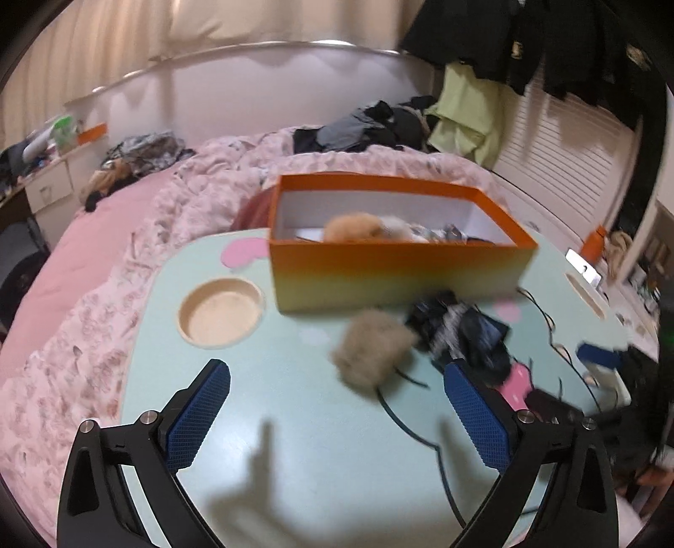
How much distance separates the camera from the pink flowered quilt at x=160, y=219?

0.501 meters

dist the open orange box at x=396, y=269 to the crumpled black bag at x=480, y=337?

0.074 meters

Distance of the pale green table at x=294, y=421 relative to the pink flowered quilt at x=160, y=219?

0.588 meters

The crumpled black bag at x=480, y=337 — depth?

0.134 meters

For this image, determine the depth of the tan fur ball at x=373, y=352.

0.133 meters

